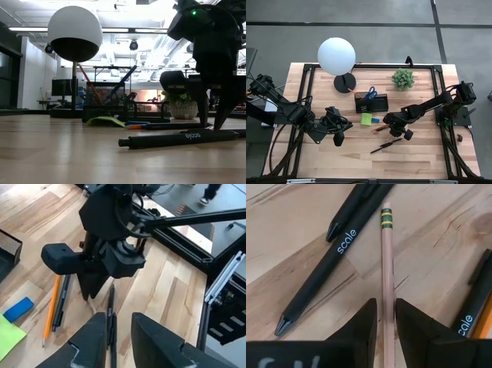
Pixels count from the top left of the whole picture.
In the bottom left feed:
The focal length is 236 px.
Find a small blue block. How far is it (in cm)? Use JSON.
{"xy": [19, 308], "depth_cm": 38.3}
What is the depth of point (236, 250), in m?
0.593
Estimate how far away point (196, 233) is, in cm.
77.0
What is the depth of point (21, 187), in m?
0.562
